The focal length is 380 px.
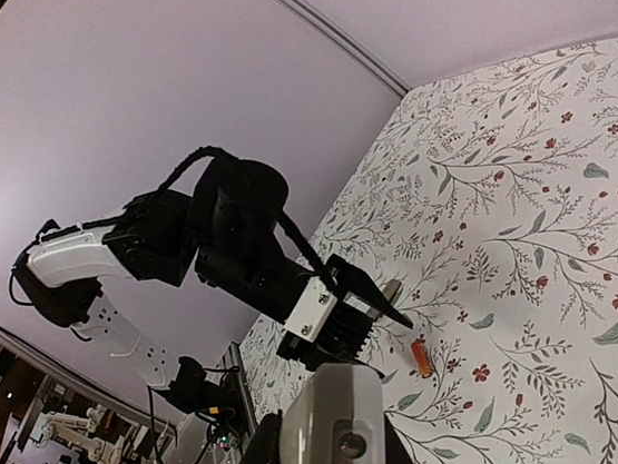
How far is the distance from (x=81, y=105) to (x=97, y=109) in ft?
0.127

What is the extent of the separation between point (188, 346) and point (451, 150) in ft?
2.282

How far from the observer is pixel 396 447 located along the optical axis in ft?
0.237

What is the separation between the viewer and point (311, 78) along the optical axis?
0.818 meters

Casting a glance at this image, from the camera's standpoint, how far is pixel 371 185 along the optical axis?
702mm

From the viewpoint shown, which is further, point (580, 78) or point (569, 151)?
point (580, 78)

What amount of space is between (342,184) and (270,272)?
1.879ft

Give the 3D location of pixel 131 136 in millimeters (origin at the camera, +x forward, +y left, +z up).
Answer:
(727, 374, 202)

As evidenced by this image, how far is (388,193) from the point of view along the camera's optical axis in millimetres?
627

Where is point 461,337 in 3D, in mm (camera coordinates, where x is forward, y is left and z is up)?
(326, -142, -99)

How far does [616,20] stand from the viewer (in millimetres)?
314

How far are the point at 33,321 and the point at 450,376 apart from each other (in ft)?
2.849

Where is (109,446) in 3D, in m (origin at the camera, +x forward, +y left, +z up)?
(1.171, 0.778, -0.827)

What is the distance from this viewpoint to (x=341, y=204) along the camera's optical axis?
778 millimetres

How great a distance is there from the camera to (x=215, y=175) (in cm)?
28.5

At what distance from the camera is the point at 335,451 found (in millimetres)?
61

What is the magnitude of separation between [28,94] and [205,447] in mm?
829

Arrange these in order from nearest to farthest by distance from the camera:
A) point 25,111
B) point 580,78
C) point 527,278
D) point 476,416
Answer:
point 476,416 < point 527,278 < point 580,78 < point 25,111

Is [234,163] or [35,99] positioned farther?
[35,99]

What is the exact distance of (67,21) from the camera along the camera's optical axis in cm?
63.5

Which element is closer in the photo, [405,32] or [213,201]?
[213,201]

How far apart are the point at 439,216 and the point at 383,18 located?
17.81 inches

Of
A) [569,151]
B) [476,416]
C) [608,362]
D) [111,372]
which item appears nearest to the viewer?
[608,362]
